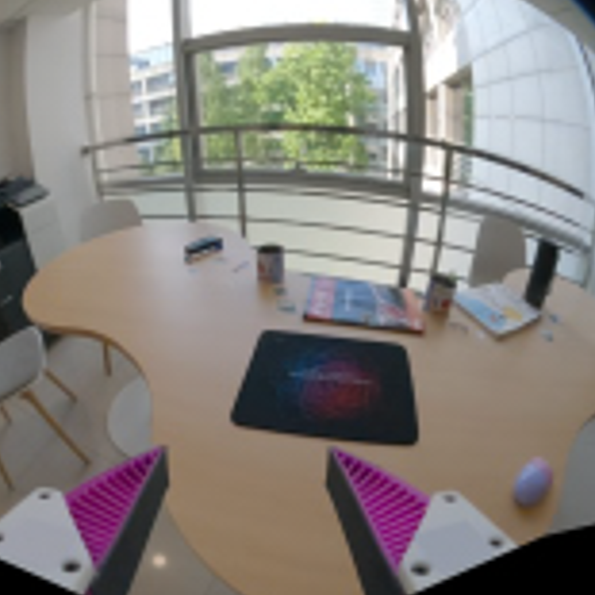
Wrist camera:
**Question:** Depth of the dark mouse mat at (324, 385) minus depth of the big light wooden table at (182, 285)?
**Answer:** -29.9 centimeters.

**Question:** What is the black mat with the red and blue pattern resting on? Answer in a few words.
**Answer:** On the wooden table

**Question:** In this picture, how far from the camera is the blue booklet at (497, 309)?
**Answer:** 80.5 centimeters.

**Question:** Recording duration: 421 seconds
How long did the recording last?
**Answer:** The recording lasted 421 seconds.

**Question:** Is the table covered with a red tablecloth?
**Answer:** No, the table has a bare, light wood-coloured top.

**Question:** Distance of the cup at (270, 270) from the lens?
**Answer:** 86.5 centimeters.

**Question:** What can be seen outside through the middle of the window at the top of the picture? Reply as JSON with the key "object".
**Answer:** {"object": "green trees"}

